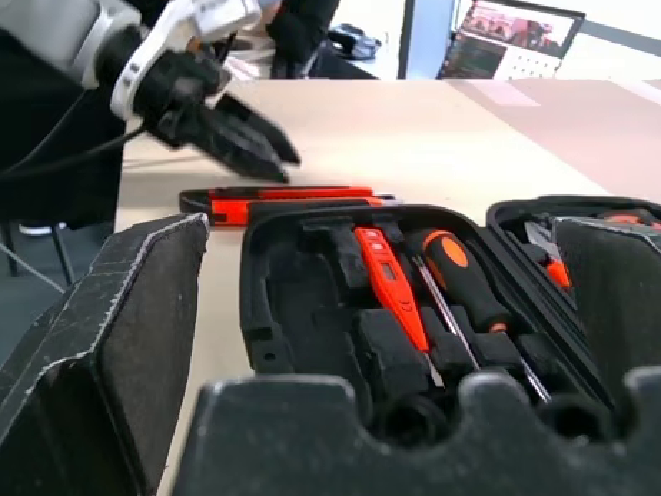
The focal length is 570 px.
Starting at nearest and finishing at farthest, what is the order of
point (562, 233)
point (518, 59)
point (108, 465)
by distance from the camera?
1. point (108, 465)
2. point (562, 233)
3. point (518, 59)

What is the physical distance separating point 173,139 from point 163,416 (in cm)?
32.6

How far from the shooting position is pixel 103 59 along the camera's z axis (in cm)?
35.9

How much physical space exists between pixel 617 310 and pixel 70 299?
0.074 metres

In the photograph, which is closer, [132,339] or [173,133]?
[132,339]

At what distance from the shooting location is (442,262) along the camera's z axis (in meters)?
0.317

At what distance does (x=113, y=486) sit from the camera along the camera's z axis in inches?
2.62

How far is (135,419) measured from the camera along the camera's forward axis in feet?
0.219

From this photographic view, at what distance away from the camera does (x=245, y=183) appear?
1.398ft

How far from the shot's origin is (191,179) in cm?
42.8

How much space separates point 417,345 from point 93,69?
27.3 centimetres

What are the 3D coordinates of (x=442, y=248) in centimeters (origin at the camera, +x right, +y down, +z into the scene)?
(6.4, 0.0, 32.3)

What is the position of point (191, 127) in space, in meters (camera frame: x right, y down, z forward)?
(-0.092, -0.079, 0.367)

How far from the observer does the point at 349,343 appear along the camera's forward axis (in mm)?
275

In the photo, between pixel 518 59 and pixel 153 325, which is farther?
pixel 518 59

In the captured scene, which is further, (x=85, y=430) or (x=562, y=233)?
(x=562, y=233)

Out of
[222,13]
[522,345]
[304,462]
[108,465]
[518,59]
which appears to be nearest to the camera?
[304,462]

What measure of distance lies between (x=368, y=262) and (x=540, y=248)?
106mm

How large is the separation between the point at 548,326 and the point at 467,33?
968 mm

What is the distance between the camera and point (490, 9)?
1.039m

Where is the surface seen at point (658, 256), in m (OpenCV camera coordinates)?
(0.043, 0.001, 0.072)

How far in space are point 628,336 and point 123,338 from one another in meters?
0.067

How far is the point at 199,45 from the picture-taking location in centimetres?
36.5
